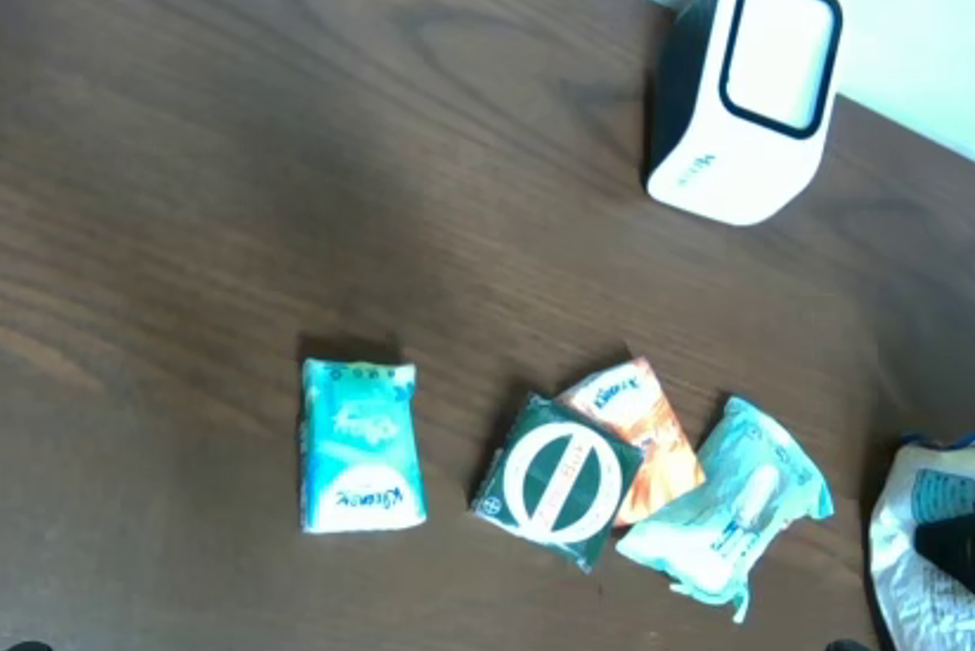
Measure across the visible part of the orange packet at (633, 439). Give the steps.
True span: about 7.2 cm
Endpoints: (603, 372), (663, 504)
Span in pixels = sqrt((663 - 603)^2 + (504 - 372)^2) = 145 px
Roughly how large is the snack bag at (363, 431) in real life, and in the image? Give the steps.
True span: about 7.2 cm
Endpoints: (363, 363), (363, 529)
Span in pixels = 529 - 363 = 166 px
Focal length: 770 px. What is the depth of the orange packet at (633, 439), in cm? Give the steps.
Depth = focal length * true span / span in pixels = 770 * 7.2 / 145 = 38.2 cm
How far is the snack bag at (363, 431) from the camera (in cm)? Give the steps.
Depth = focal length * true span / span in pixels = 770 * 7.2 / 166 = 33.4 cm
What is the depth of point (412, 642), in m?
0.35
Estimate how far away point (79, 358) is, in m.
0.33
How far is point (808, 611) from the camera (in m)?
0.44
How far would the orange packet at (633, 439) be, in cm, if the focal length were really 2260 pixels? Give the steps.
Depth = focal length * true span / span in pixels = 2260 * 7.2 / 145 = 112.2 cm
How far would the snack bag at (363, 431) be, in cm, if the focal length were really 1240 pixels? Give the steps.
Depth = focal length * true span / span in pixels = 1240 * 7.2 / 166 = 53.8 cm
